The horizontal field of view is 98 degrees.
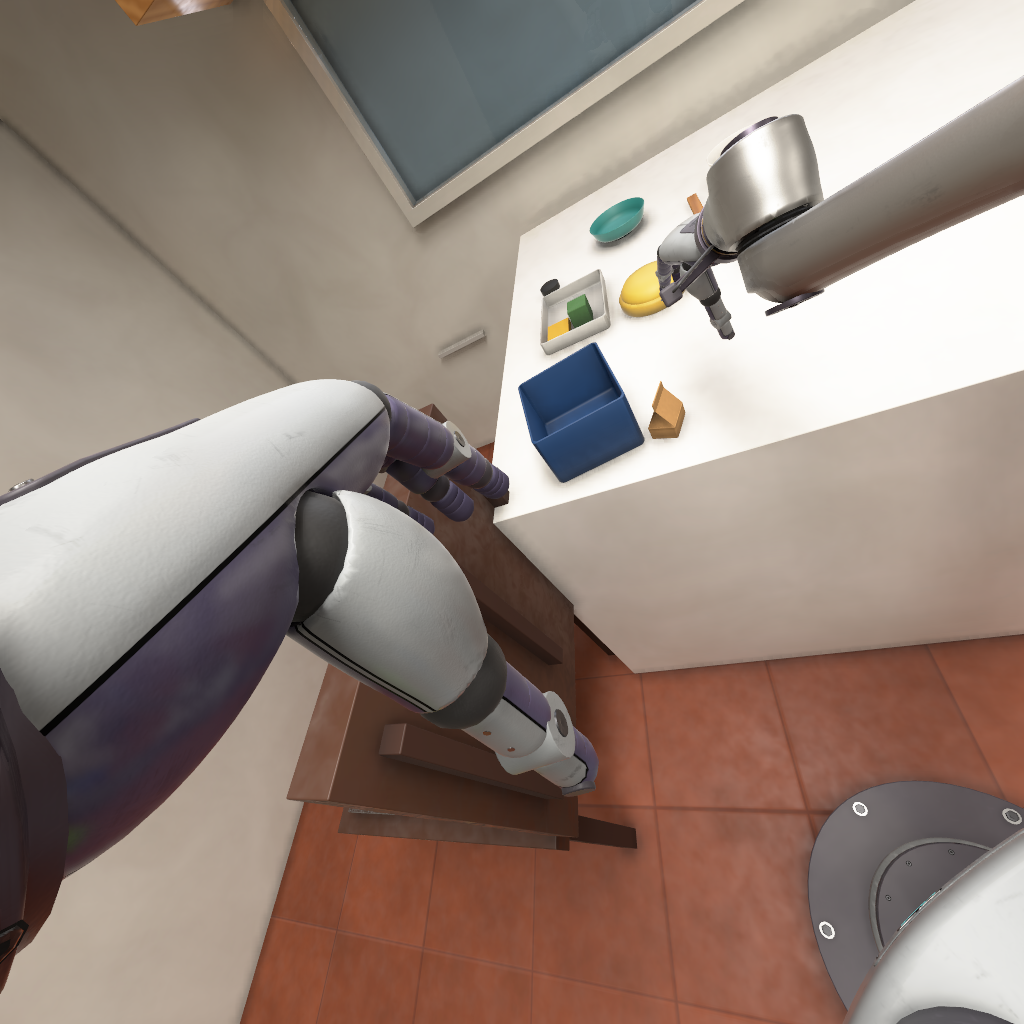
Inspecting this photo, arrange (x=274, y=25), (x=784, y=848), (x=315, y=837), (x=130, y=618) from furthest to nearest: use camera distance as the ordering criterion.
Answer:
(x=315, y=837) → (x=274, y=25) → (x=784, y=848) → (x=130, y=618)

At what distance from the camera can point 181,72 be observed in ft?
4.531

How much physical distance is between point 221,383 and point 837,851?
2.575 m

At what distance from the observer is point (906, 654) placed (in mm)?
1119

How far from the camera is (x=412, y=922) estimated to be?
4.422ft

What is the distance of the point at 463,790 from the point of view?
0.563 meters

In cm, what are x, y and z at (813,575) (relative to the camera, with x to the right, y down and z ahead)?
(60.4, 12.7, 88.9)

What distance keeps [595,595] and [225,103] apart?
1.923 m

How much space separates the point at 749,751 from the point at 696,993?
20.43 inches

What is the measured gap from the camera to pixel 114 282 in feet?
5.524

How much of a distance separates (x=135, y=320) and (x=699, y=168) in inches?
80.05

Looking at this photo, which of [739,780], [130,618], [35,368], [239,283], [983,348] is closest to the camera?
[130,618]

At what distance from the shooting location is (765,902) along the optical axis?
1.002 m

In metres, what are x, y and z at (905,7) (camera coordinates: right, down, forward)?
(0.990, -1.269, 1.117)

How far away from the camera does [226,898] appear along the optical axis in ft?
4.900

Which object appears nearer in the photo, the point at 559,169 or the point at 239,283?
the point at 559,169

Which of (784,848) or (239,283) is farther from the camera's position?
(239,283)

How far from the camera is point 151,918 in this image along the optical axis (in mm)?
1321

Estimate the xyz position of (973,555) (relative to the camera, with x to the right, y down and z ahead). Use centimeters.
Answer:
(83.2, 7.8, 80.1)

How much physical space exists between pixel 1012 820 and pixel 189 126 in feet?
9.373

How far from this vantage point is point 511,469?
2.875ft

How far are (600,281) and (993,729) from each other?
1351 mm

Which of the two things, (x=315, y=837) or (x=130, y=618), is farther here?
(x=315, y=837)
